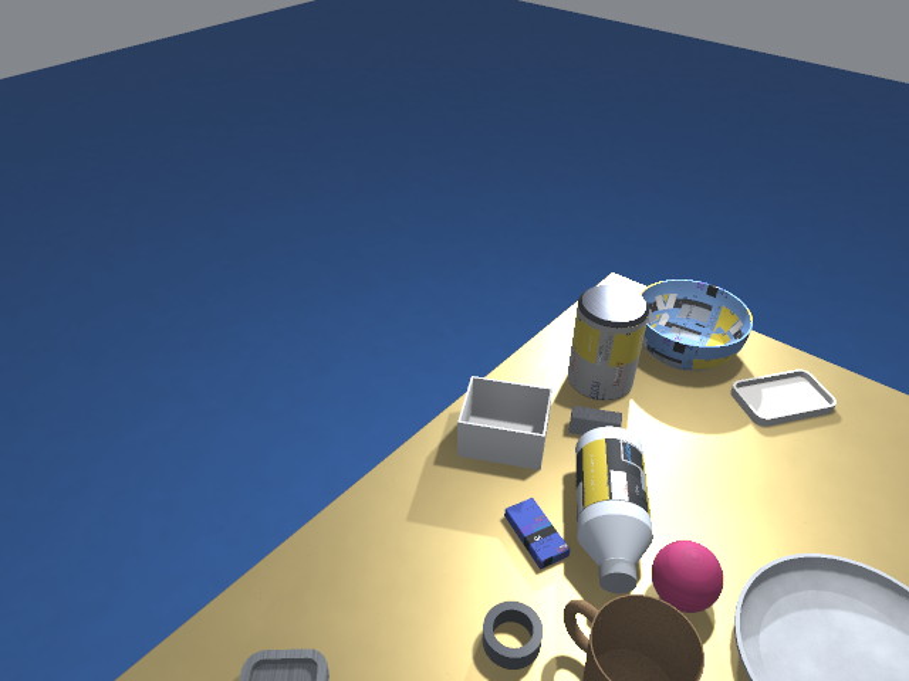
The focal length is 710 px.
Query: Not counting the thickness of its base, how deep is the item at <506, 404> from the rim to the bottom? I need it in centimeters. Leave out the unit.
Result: 4.7
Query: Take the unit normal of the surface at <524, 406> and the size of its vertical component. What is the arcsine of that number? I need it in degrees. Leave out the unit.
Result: 0
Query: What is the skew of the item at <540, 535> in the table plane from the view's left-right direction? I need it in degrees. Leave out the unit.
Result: 63
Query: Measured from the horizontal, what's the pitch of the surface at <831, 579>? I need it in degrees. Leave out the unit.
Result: 30
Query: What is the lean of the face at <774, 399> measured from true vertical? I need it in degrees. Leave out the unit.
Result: 90
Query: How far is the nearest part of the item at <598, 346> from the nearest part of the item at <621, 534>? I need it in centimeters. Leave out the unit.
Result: 9.8
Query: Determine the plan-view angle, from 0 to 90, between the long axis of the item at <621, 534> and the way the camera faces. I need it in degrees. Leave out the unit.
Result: 6
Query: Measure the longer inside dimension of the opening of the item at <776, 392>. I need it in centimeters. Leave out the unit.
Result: 9.2
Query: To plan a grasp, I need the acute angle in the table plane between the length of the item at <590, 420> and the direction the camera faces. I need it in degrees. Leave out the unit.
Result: 79
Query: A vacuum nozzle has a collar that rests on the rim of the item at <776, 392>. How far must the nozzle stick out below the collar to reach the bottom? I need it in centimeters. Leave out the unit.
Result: 0.8
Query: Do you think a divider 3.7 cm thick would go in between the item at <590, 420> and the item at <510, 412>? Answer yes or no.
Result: No
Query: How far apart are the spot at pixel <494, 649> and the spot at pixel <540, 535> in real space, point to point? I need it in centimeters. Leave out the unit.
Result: 11.7
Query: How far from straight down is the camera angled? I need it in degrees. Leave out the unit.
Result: 51
